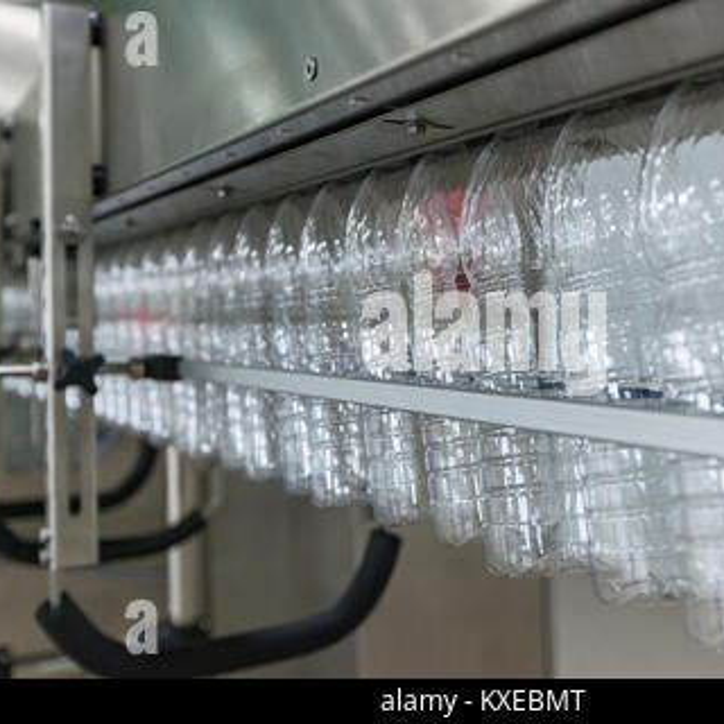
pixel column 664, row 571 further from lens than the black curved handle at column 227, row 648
No.

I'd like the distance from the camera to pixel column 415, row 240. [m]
About 0.904 metres.

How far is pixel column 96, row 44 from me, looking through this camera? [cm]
About 121.9 centimetres.

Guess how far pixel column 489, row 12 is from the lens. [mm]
About 731 millimetres.

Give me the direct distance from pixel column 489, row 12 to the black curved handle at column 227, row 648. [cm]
About 57.6 centimetres.

